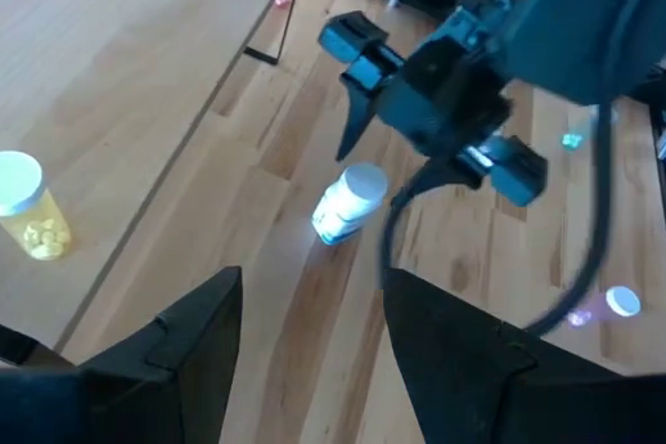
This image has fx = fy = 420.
is the white bottle at x=352, y=197 farther than 0.1 meters from the gripper fingertips, measured straight-line?
a: No
b: Yes
b
Destination is the small yellow bottle at x=7, y=191. Moving the white bottle at x=352, y=197 there: closer to the camera or farther from the camera?
a: closer
b: farther
a
Horizontally in the photo, is the path from the white bottle at x=352, y=197 to the small yellow bottle at x=7, y=191 to the right or to the left?
a: left
b: right
a
